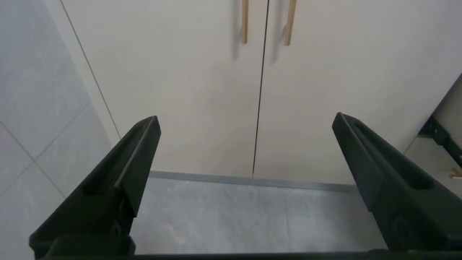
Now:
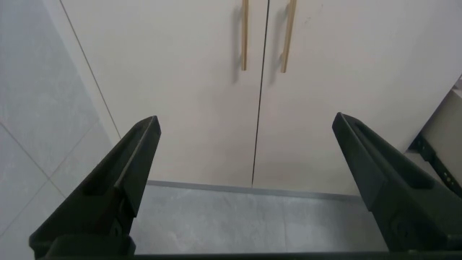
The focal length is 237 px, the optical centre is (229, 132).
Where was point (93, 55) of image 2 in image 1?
[83, 30]
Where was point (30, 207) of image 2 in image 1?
[13, 191]
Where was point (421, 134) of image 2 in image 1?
[433, 117]
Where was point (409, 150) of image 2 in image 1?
[420, 135]
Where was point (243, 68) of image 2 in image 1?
[244, 42]
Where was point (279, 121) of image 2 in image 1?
[281, 103]
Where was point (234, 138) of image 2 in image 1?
[234, 123]
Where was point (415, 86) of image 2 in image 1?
[428, 61]
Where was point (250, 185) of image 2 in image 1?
[251, 175]
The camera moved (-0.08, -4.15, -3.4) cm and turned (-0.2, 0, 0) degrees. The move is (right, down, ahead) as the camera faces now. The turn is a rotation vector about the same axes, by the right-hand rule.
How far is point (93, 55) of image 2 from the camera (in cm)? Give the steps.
Same point in image 1: (83, 30)
Lens distortion: small
Corrected for the turn = (83, 30) rotated by (0.2, 0, 0) degrees = (83, 29)
Disparity in y = 29 − 55 = -26 px
Pixels from centre = 29 − 132 = -103 px
Depth = (focal length × move down − pixels from centre × move ahead) ÷ disparity = (237 × (-4.15) − (-103) × (-3.4)) ÷ (-26) = (-983.55 − 350.2) ÷ (-26) = -1333.75 ÷ (-26) = 51.3 cm
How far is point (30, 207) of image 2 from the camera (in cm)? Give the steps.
Same point in image 1: (13, 191)
Lens distortion: small
Corrected for the turn = (13, 191) rotated by (0.2, 0, 0) degrees = (13, 190)
Disparity in x = 13 − 30 = -17 px
Pixels from centre = 13 − 229 = -216 px
Depth = (focal length × move right − pixels from centre × move ahead) ÷ disparity = (237 × (-0.08) − (-216) × (-3.4)) ÷ (-17) = (-18.96 − 734.4) ÷ (-17) = -753.36 ÷ (-17) = 44.3 cm
